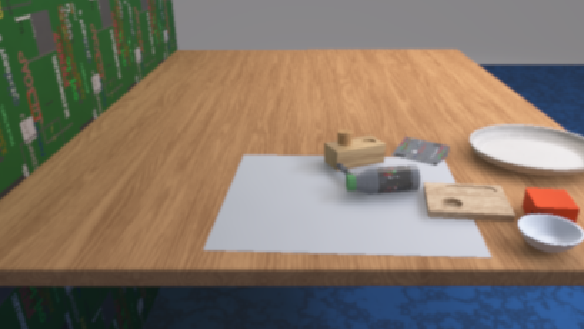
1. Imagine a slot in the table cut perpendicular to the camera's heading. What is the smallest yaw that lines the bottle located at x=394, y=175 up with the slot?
Approximately 8°.
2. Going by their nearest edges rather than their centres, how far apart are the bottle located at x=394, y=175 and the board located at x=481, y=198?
Approximately 1 centimetre.
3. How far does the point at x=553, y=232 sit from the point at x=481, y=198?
Approximately 13 centimetres.
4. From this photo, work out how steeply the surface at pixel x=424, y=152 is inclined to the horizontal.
Approximately 19°.
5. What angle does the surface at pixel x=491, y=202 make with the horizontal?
Approximately 0°.
